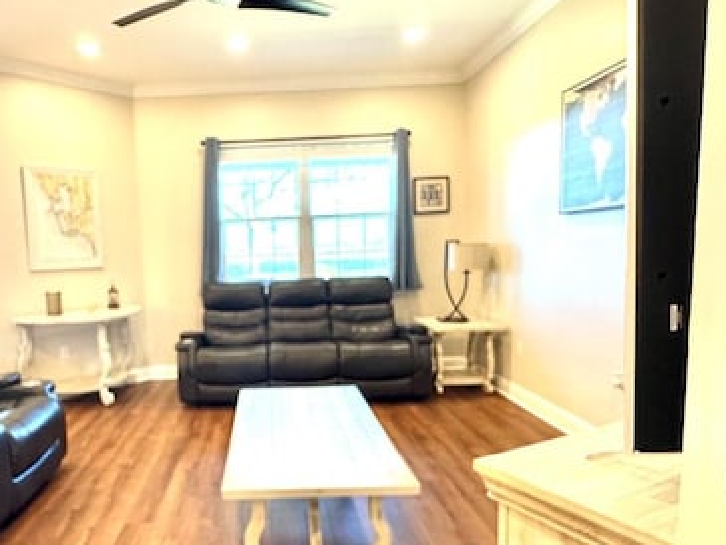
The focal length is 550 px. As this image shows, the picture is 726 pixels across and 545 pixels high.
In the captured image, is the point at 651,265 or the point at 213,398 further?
the point at 213,398

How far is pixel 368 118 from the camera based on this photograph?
5297 mm

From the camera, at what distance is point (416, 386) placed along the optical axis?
4.43 meters

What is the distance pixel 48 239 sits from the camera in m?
4.27

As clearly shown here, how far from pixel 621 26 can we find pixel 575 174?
0.78 meters

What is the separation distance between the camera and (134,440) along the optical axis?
11.1ft

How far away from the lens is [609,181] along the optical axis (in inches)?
129

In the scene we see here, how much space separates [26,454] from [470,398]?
10.8ft

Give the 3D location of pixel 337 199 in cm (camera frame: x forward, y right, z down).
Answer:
(532, -30, -68)

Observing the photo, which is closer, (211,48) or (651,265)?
(651,265)

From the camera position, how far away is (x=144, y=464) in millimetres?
2994

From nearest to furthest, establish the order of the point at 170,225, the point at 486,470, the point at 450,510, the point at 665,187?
the point at 665,187, the point at 486,470, the point at 450,510, the point at 170,225

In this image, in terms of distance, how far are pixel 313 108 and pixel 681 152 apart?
187 inches

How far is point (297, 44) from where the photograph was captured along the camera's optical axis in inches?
170

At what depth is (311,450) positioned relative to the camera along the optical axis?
85.9 inches

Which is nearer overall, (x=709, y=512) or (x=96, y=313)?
(x=709, y=512)

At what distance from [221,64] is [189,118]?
0.67 meters

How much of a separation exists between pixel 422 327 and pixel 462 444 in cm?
141

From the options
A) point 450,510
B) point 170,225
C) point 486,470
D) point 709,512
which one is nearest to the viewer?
point 709,512

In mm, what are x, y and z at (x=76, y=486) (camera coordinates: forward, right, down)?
(2647, -1556, 1163)

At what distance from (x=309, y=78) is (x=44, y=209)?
2.65m

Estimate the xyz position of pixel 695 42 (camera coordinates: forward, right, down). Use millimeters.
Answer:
(754, 374, -265)

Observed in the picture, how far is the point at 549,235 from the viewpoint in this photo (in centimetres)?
398
